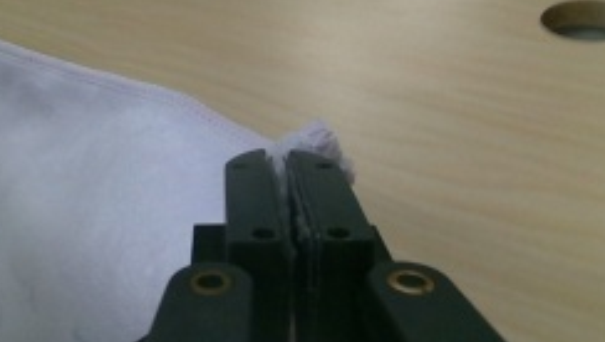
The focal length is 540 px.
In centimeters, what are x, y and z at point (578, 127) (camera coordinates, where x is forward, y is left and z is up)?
(27.3, -12.9, 2.1)

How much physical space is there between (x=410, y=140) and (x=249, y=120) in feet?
0.299

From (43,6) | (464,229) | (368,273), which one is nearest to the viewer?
(368,273)

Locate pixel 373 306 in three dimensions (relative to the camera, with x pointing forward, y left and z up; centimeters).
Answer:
(7.0, -0.9, -1.7)

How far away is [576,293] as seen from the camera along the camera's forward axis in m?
0.211

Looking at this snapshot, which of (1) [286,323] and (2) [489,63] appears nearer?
(1) [286,323]

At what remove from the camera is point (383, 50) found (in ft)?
1.132

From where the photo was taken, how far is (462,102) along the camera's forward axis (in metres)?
0.297

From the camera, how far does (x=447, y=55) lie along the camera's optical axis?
33.1 cm

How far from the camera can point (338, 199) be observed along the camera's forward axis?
0.297 ft

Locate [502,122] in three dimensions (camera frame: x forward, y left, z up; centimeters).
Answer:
(28.3, -9.8, 2.4)

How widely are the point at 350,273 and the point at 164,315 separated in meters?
0.029

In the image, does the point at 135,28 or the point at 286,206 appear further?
the point at 135,28

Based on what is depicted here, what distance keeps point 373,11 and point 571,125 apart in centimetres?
16.0

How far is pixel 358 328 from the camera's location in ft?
0.260

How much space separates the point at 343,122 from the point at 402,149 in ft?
0.127

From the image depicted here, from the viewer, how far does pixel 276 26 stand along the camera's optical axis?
38.9 centimetres

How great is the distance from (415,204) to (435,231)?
0.056ft

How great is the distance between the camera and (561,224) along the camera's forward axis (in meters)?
0.234

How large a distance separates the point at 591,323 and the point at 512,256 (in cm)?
3.5

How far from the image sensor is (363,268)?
0.079 metres

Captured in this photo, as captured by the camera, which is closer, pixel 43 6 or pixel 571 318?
pixel 571 318

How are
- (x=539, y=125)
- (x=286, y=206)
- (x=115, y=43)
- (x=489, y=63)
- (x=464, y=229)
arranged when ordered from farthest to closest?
(x=115, y=43) > (x=489, y=63) > (x=539, y=125) > (x=464, y=229) > (x=286, y=206)
